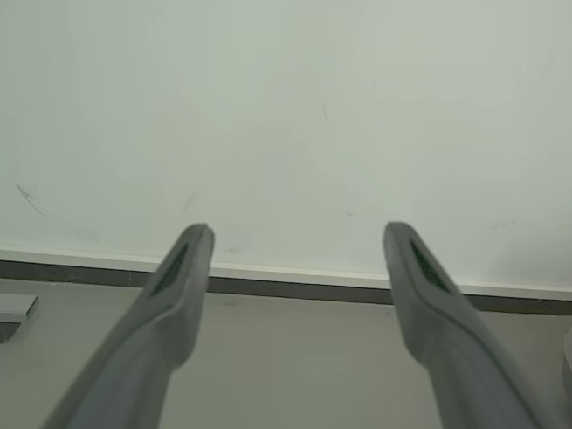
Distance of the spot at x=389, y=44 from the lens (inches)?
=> 24 inches
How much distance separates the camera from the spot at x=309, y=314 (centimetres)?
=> 81 centimetres
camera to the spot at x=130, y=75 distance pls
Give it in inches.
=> 24 inches
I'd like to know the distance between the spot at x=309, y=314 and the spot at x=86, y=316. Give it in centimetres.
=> 40 centimetres
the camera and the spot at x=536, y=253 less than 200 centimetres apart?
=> yes
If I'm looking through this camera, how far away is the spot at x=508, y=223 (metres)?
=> 0.77 metres
